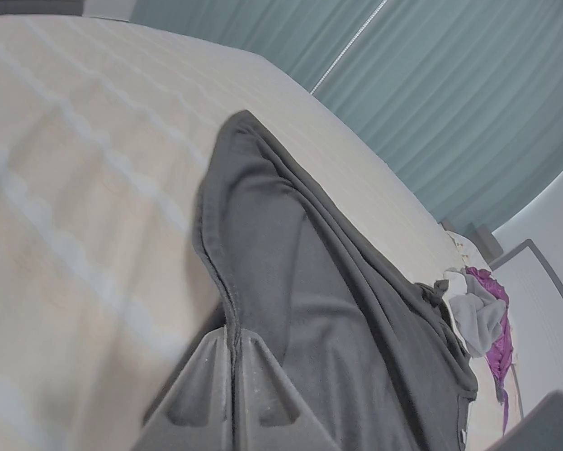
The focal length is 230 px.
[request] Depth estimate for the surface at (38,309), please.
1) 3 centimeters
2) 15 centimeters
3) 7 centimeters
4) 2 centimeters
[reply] 3
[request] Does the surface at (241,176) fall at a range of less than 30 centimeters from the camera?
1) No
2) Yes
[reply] 2
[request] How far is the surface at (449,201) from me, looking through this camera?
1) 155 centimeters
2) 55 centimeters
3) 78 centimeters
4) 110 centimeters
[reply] 1
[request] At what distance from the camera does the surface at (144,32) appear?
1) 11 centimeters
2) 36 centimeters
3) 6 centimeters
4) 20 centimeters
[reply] 2
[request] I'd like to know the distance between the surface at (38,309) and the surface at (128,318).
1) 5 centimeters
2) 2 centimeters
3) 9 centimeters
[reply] 1
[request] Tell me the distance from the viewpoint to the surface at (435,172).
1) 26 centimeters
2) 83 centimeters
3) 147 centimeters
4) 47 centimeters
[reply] 3
